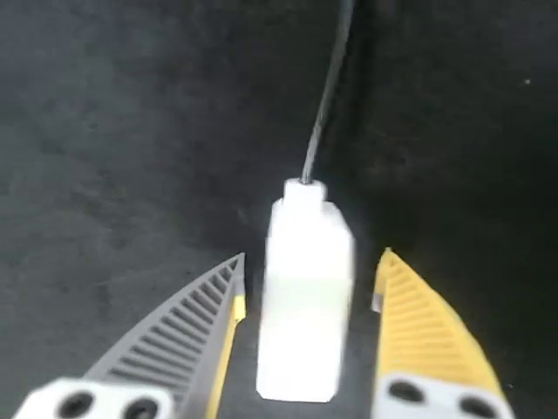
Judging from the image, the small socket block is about 7 centimetres long.
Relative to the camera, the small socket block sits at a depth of 11 centimetres.
